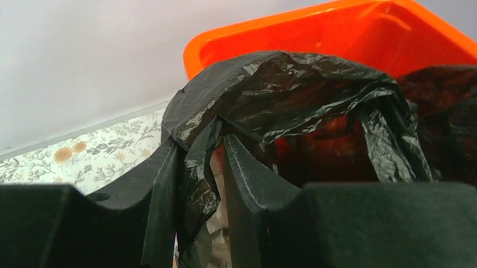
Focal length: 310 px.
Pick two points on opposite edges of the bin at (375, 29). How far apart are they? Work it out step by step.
Real size ≈ 29.6 cm
Opposite edges: (196, 36), (462, 33)
Apparent size = √((462 - 196)² + (36 - 33)²) = 266 px
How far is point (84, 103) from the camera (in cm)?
71.5
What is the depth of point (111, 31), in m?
0.613
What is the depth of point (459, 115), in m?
0.231
